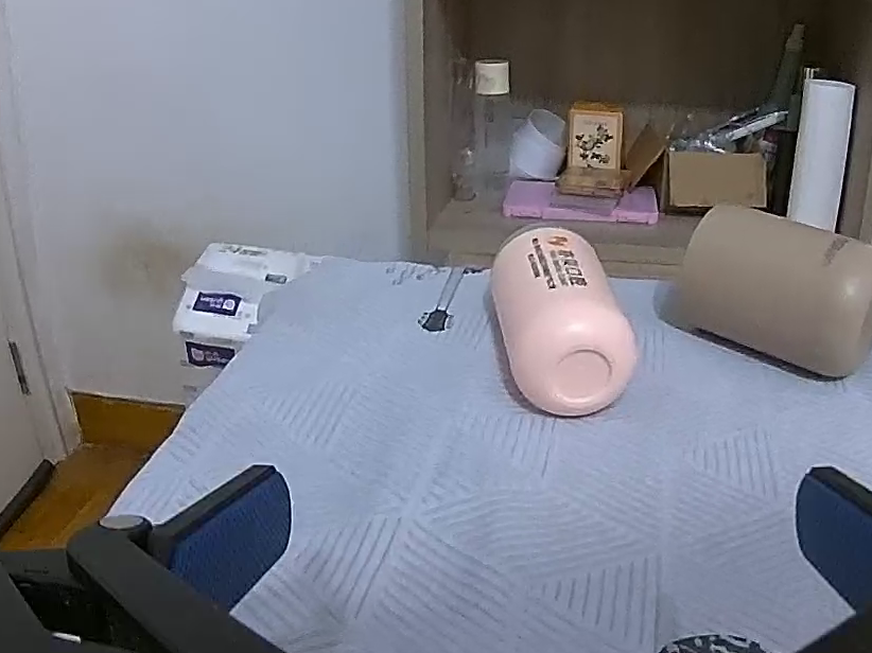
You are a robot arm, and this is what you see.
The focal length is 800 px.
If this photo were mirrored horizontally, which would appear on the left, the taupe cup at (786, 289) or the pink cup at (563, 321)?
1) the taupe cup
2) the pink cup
1
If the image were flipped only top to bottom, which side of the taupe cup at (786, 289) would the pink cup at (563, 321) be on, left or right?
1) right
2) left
2
